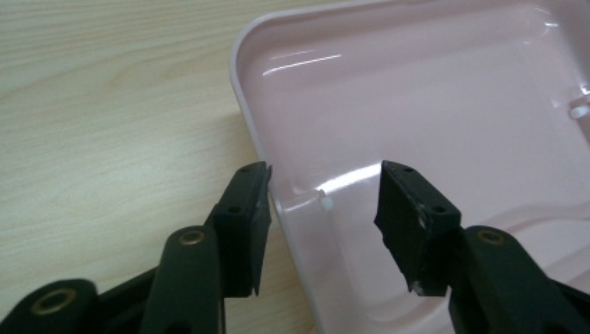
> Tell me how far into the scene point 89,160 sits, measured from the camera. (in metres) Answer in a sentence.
It's roughly 0.189 meters from the lens.
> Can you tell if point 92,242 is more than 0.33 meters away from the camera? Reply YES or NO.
NO
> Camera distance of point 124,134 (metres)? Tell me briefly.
Looks like 0.195 meters.
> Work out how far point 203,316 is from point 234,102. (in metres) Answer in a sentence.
I get 0.184 meters.
